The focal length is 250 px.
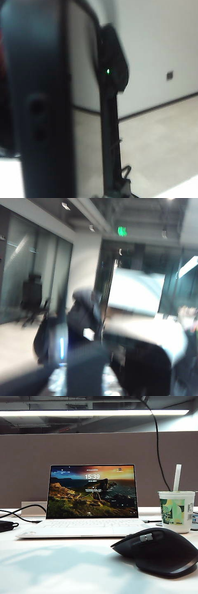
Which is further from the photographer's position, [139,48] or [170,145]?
[139,48]

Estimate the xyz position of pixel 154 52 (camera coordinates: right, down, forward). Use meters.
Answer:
(0.667, -0.561, 2.994)

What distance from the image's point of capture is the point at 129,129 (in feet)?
9.123

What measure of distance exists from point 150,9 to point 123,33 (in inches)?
16.46

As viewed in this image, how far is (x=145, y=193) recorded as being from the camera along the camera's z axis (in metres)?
1.804

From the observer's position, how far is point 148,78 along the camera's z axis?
3062 millimetres

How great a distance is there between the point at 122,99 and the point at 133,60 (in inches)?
18.72

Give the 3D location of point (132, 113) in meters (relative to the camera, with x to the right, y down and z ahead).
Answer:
(0.427, 0.186, 3.096)

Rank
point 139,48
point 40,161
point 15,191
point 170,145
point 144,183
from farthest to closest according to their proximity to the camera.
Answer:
point 139,48 > point 170,145 > point 144,183 > point 15,191 > point 40,161

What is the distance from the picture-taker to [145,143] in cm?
246.1

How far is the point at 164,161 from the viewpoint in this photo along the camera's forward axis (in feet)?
7.001

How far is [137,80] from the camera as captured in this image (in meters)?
2.998

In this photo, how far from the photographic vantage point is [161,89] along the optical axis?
319.4 cm

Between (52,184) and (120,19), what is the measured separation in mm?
2773

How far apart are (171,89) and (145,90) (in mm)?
426

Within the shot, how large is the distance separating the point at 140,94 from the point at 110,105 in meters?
2.673

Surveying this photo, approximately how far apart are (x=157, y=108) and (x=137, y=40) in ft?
3.126

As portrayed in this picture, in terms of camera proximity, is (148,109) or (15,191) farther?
(148,109)

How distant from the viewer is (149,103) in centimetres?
317.8

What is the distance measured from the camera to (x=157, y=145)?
93.82 inches

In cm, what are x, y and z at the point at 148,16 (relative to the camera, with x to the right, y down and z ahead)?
(56.2, -92.9, 282.5)

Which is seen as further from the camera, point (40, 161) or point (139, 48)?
point (139, 48)

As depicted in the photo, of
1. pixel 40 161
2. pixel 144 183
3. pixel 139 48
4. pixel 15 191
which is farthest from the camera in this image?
pixel 139 48
